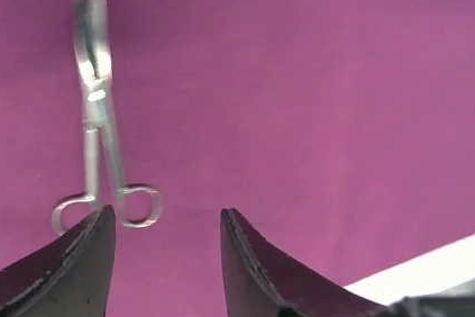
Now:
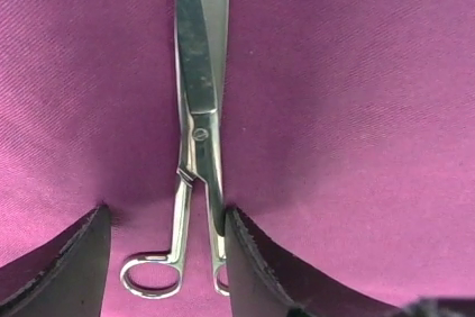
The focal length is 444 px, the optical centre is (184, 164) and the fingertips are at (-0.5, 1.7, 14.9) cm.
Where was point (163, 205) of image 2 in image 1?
[78, 152]
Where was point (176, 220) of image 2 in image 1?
[87, 163]
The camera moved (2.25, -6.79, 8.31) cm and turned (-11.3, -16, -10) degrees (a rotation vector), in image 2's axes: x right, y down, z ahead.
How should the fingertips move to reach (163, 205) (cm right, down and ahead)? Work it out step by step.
Same point in image 1: (78, 152)
Lens distortion: small
Corrected for the turn = (78, 152) rotated by (11.3, 16, 10) degrees = (214, 56)
Parallax in y = 56 − 205 = -149 px
Pixels from centre = 56 − 164 = -108 px
Depth = (focal length × move down − pixels from centre × move ahead) ÷ parallax = (444 × (-6.79) − (-108) × 8.31) ÷ (-149) = (-3014.76 − (-897.48)) ÷ (-149) = -2117.28 ÷ (-149) = 14.2 cm
Right of the camera = (x − centre x) × depth ÷ focal length = (163 − 184) × 14.2 ÷ 444 = -0.7 cm
Down from the camera = (y − centre y) × depth ÷ focal length = (205 − 164) × 14.2 ÷ 444 = 1.3 cm
Offset = (right, down, depth) − fingertips = (-0.7, 1.3, 14.2) − (-0.5, 1.7, 14.9) = (-0.2, -0.4, -0.7) cm
If I closed now, would that point be between the fingertips? yes
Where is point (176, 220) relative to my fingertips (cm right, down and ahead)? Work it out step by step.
Same point in image 1: (87, 163)
Lens distortion: small
Corrected for the turn = (87, 163) rotated by (11.3, 16, 10) degrees = (221, 69)
Parallax in y = 69 − 220 = -151 px
Pixels from centre = 69 − 164 = -95 px
Depth = (focal length × move down − pixels from centre × move ahead) ÷ parallax = (444 × (-6.79) − (-95) × 8.31) ÷ (-151) = (-3014.76 − (-789.45)) ÷ (-151) = -2225.31 ÷ (-151) = 14.7 cm
Right of the camera = (x − centre x) × depth ÷ focal length = (176 − 184) × 14.7 ÷ 444 = -0.3 cm
Down from the camera = (y − centre y) × depth ÷ focal length = (220 − 164) × 14.7 ÷ 444 = 1.9 cm
Offset = (right, down, depth) − fingertips = (-0.3, 1.9, 14.7) − (-0.5, 1.7, 14.9) = (0.2, 0.2, -0.2) cm
If I closed now, would that point be between the fingertips? yes
